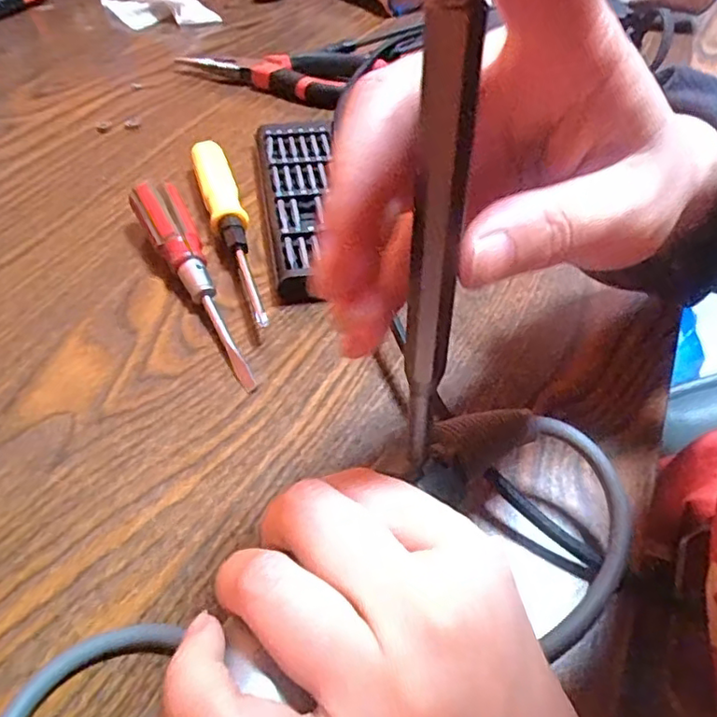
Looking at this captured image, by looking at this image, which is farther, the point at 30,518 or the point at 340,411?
the point at 340,411

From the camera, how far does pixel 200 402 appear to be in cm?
26.3

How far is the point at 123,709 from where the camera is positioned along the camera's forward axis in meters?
0.186

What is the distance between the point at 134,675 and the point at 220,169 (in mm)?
273

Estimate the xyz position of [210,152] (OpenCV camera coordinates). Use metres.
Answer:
(-0.090, -0.125, 0.374)

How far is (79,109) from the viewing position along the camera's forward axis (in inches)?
16.74

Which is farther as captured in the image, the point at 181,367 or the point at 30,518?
the point at 181,367

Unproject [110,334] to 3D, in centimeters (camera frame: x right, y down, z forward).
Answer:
(-11.6, -1.1, 28.8)

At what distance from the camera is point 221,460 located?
0.244 metres

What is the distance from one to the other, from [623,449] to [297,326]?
156 mm

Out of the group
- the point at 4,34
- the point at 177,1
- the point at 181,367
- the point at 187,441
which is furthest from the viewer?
the point at 177,1

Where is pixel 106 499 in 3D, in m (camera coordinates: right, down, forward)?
(-0.095, 0.053, 0.231)

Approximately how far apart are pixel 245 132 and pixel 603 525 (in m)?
0.332

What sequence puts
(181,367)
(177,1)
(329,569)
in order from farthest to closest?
1. (177,1)
2. (181,367)
3. (329,569)

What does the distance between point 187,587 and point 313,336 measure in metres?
0.127

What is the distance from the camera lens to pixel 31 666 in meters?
0.190

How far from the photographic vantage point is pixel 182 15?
542mm

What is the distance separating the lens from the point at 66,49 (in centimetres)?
50.0

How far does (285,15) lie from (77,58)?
0.614ft

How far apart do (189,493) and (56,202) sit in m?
0.217

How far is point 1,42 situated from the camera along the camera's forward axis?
0.485m

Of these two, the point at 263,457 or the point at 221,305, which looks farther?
the point at 221,305

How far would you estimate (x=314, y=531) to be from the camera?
0.143 m
